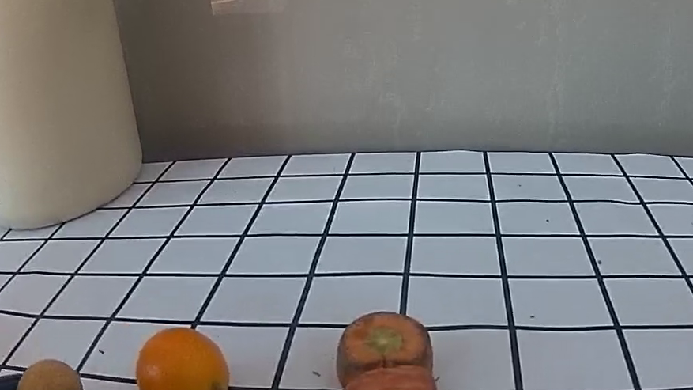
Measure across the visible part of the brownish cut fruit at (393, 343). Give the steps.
Physical span ≈ 3.3 cm
Endpoints: (337, 354), (428, 337)
Span in pixels = sqrt((428 - 337)^2 + (354 - 337)^2) = 93 px
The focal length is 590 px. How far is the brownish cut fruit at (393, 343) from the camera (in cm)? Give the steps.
Depth = focal length * physical span / span in pixels = 590 * 3.3 / 93 = 20.9 cm
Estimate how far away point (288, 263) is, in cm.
29.8
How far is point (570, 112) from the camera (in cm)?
42.0
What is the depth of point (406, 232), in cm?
32.1
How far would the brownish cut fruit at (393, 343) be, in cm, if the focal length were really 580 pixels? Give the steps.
Depth = focal length * physical span / span in pixels = 580 * 3.3 / 93 = 20.6 cm
